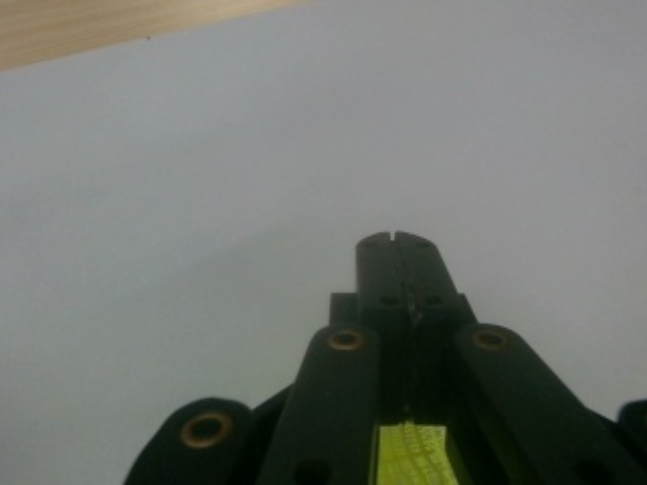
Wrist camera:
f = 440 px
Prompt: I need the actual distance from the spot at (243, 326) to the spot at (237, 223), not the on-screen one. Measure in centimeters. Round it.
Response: About 4 centimeters apart.

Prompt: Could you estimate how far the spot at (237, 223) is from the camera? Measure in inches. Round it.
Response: That's 7 inches.

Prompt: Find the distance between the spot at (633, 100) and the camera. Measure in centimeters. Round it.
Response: That's 21 centimeters.

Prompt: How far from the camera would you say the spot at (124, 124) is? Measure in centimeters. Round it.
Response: 19 centimeters or so.

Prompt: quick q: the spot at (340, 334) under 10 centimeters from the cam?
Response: yes

